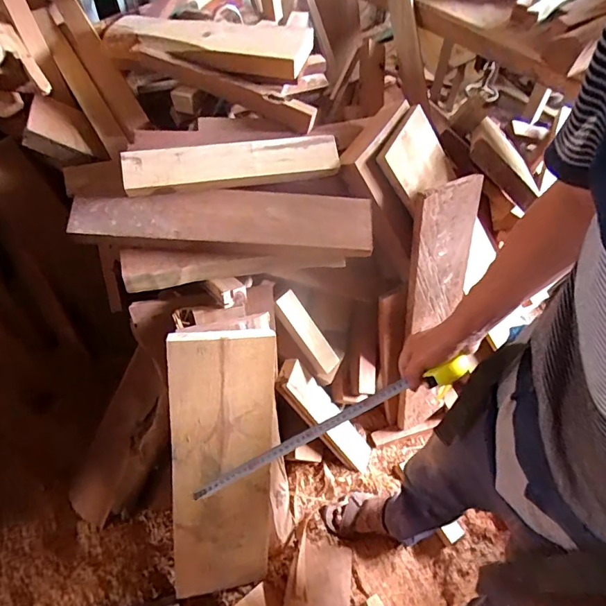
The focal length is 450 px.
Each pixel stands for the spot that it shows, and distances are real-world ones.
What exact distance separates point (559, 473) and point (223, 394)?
649 mm

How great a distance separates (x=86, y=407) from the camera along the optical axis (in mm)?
1318

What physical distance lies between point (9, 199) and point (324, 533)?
1.117 metres

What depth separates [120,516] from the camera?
112.1 cm

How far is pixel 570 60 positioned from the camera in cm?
101.1

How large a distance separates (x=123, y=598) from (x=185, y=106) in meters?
1.112

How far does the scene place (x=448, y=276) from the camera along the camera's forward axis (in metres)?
1.090

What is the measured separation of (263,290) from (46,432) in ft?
2.539

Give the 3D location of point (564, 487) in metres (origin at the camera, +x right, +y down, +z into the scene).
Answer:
(0.210, 0.148, 0.363)

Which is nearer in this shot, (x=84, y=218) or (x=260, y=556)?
(x=84, y=218)

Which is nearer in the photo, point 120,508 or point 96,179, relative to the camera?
point 96,179

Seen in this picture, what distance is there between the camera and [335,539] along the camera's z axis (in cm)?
113.5

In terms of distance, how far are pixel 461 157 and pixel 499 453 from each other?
3.109 ft

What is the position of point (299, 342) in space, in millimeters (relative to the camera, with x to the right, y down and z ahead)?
(-8, 95, 1097)

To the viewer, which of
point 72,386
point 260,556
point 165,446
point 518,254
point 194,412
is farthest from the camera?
point 72,386

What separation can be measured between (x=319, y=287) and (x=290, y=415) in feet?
1.046

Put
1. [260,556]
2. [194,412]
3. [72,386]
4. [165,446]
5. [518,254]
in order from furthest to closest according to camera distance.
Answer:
[72,386] → [165,446] → [260,556] → [194,412] → [518,254]

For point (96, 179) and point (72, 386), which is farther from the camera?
point (72, 386)

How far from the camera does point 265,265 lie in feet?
3.210

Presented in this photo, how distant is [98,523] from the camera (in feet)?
3.610

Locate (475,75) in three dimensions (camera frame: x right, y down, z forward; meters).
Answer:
(0.848, -1.116, 2.213)

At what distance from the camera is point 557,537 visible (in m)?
0.439

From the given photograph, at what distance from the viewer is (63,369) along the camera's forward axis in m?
1.275
